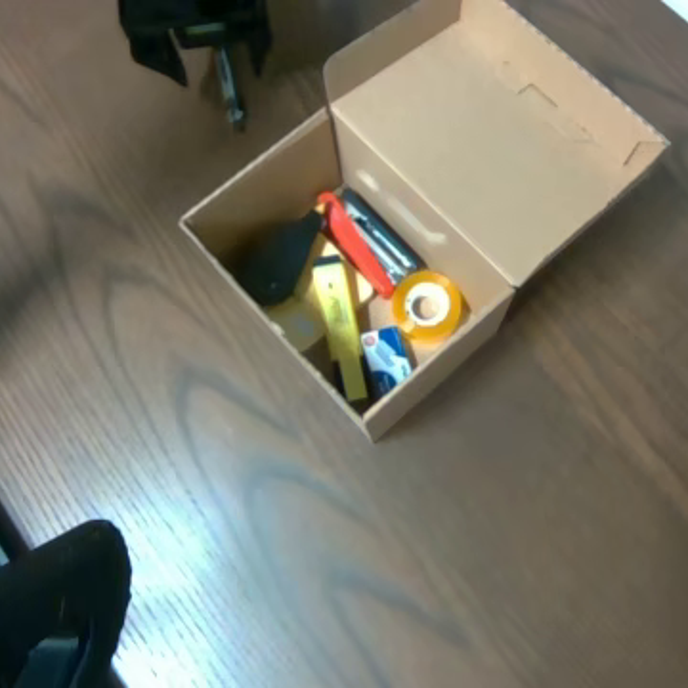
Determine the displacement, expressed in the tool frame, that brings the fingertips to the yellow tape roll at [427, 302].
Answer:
right: 0.007 m, down: 0.109 m, forward: 0.396 m
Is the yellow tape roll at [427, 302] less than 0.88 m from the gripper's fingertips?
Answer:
yes
